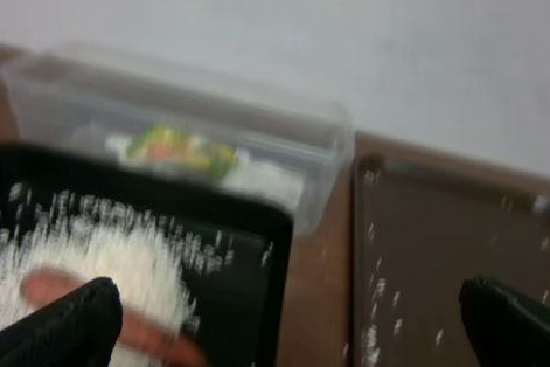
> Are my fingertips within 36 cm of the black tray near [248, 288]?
Yep
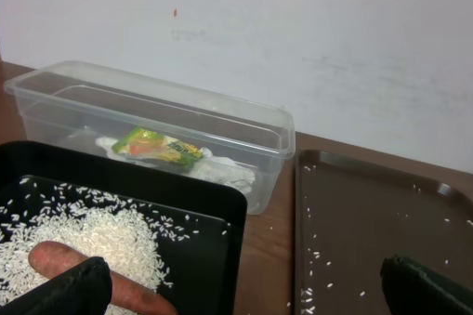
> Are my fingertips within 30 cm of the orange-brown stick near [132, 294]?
Yep
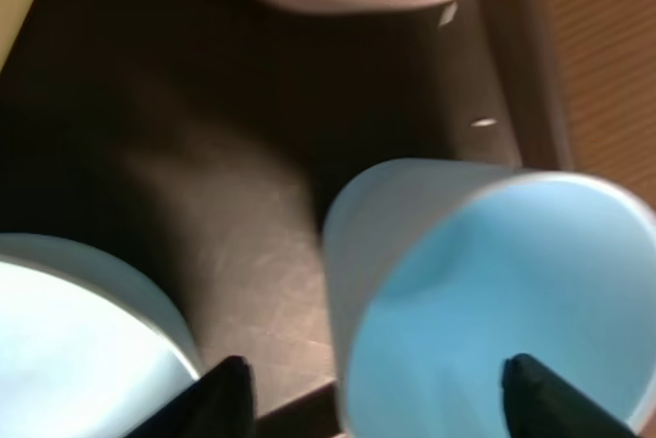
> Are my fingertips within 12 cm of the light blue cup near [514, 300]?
Yep
